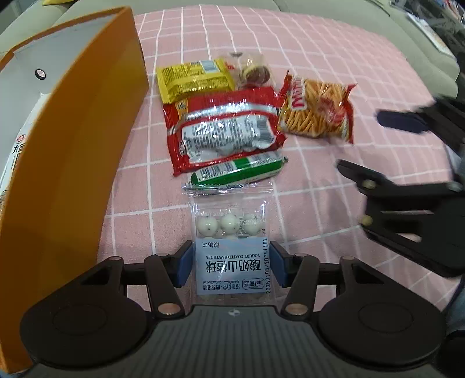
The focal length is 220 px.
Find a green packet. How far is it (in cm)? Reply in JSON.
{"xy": [238, 171], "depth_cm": 17.8}
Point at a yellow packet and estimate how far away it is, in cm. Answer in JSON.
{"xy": [195, 78], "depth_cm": 21.8}
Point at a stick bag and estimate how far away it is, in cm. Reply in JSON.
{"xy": [317, 108], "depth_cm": 19.8}
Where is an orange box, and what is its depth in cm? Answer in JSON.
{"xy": [73, 145], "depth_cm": 11.4}
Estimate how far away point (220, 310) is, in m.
0.062
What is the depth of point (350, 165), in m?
0.159
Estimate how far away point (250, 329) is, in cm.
5.2
